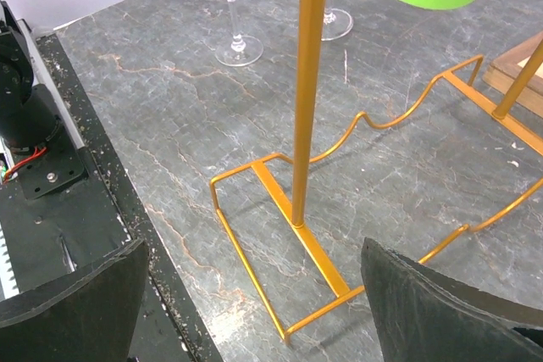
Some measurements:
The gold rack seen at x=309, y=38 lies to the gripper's right.
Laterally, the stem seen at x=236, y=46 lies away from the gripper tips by 2.8 centimetres to the left.
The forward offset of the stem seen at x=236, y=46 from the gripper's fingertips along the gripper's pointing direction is 42.3 centimetres.
